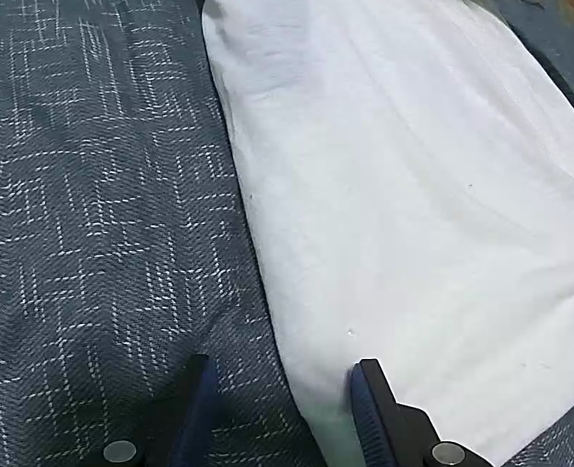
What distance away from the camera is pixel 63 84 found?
131 millimetres

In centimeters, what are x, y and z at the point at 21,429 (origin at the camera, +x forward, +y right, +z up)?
(8.5, -6.4, -4.7)

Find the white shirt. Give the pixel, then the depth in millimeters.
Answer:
(410, 165), 149 millimeters

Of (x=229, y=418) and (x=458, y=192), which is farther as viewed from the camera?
(x=458, y=192)

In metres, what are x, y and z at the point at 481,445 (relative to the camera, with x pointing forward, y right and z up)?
(0.114, 0.060, -0.064)

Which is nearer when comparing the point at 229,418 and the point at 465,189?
the point at 229,418

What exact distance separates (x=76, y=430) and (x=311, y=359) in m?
0.063

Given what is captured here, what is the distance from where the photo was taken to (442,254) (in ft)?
0.450

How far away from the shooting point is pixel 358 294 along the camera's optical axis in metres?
0.122

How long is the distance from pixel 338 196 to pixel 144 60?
0.088 metres

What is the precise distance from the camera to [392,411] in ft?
0.290

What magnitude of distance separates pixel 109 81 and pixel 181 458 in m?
0.123

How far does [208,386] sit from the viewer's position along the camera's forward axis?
9.8 centimetres

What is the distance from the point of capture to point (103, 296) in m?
0.109

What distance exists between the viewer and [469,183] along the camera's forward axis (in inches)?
6.20

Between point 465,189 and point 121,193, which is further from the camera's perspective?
point 465,189

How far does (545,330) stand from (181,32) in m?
0.181

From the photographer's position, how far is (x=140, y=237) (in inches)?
4.71
